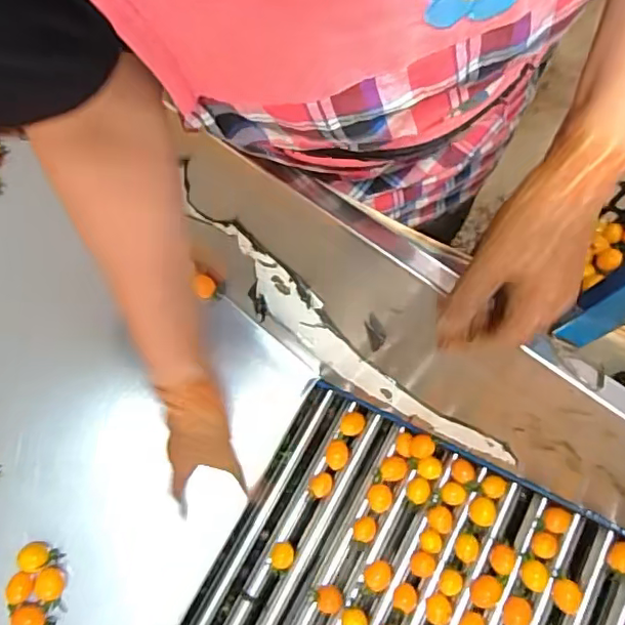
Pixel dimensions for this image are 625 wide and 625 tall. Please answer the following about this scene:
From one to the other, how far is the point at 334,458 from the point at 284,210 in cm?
27.8

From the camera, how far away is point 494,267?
0.335 metres

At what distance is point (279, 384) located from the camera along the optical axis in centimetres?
63.4

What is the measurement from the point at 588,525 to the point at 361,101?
489mm

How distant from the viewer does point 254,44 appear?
0.213 m

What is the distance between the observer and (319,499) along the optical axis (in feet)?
2.073

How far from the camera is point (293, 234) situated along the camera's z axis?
20.60 inches

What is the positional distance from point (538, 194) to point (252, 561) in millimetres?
490

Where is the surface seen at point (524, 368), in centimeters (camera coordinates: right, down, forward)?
(16.4, 4.3, 45.0)

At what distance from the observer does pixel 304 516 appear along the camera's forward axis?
631 mm

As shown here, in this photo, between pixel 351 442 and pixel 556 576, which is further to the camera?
pixel 351 442

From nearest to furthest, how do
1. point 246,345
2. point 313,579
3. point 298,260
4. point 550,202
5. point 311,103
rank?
1. point 311,103
2. point 550,202
3. point 298,260
4. point 313,579
5. point 246,345

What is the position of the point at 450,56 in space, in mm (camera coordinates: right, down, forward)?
(58, -107, 243)

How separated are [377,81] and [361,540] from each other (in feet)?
1.549

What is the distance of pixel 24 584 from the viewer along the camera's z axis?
53.5 centimetres

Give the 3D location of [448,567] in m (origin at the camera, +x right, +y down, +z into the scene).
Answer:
(0.133, 0.249, 0.566)

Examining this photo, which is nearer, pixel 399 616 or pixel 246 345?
pixel 399 616

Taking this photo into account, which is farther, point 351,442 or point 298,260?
point 351,442

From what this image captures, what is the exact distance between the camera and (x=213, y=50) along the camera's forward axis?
0.218 metres

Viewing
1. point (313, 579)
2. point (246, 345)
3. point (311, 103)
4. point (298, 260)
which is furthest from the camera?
point (246, 345)

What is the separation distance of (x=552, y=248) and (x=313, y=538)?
428 mm

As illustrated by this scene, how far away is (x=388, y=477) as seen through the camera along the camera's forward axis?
0.614 m

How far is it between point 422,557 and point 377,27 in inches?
19.70
